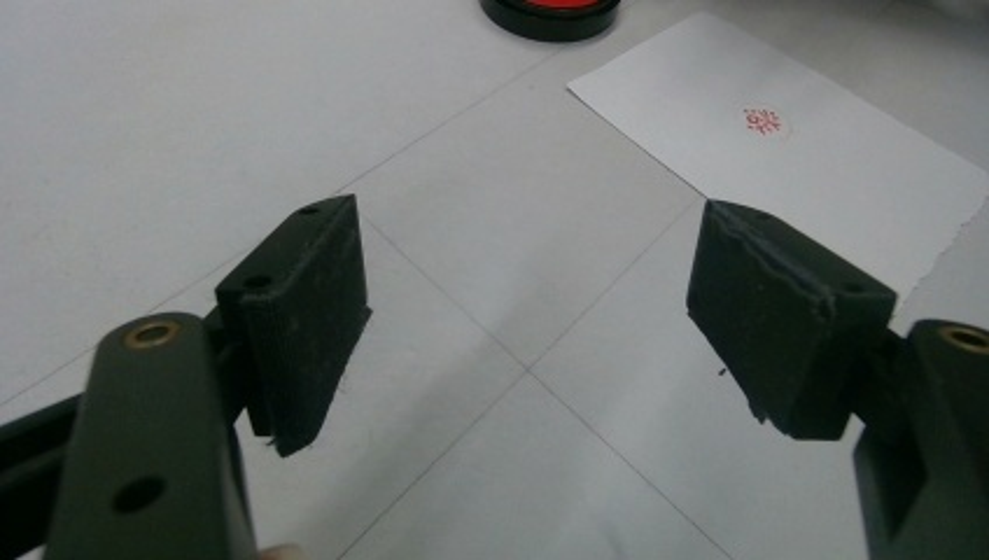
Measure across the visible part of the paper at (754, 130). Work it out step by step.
Physical size ~ 14.8 cm
Opposite edges: (624, 56), (950, 242)
Size in pixels = sqrt((950 - 624)**2 + (242 - 56)**2) = 375 px
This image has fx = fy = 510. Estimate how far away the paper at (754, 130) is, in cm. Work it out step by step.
Distance from the camera = focal length * physical size / size in pixels = 510 * 14.8 / 375 = 20.1 cm
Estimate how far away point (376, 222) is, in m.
0.174
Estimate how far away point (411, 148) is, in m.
0.192
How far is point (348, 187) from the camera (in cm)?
18.0
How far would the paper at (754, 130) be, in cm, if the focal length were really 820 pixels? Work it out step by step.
Distance from the camera = focal length * physical size / size in pixels = 820 * 14.8 / 375 = 32.4 cm
